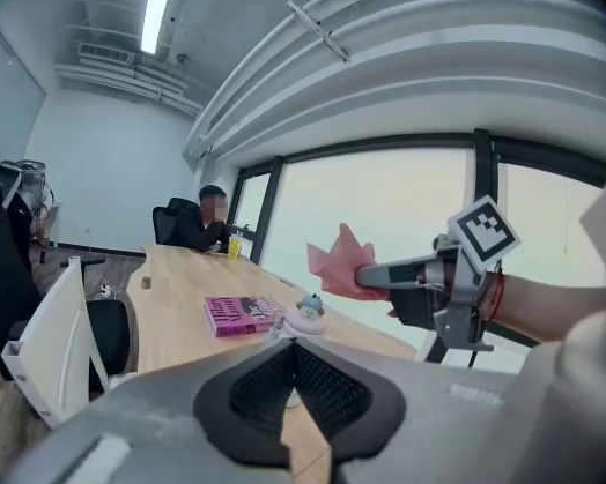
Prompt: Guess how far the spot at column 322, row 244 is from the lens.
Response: It's roughly 1.31 m from the lens.

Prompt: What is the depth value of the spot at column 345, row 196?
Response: 1.22 m from the camera.

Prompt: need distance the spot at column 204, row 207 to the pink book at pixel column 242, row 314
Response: The distance is about 0.99 m.

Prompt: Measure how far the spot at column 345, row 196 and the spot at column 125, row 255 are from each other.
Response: Just about 3.42 m.

